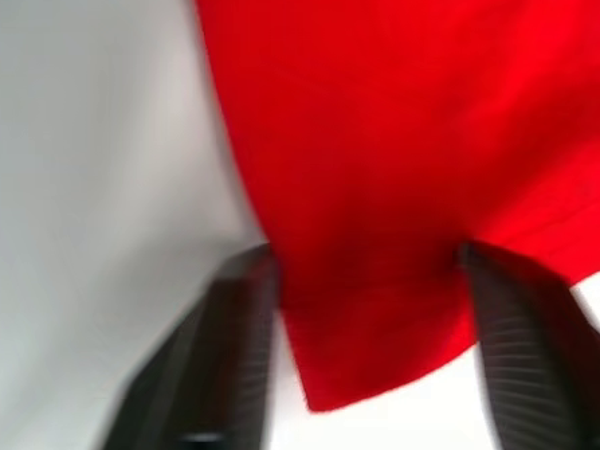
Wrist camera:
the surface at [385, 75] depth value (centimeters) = 8.8
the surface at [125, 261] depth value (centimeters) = 9.7
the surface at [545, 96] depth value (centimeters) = 9.9
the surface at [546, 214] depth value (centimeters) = 10.5
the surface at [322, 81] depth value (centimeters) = 8.6
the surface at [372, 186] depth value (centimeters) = 9.3
